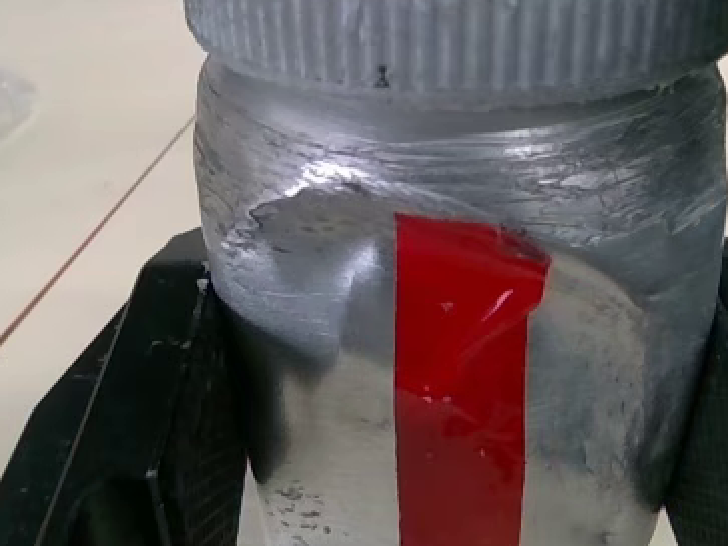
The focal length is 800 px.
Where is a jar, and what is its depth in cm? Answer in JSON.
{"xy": [462, 109], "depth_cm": 5.5}
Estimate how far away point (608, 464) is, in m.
0.069
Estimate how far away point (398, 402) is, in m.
0.066
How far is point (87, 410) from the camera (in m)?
0.064
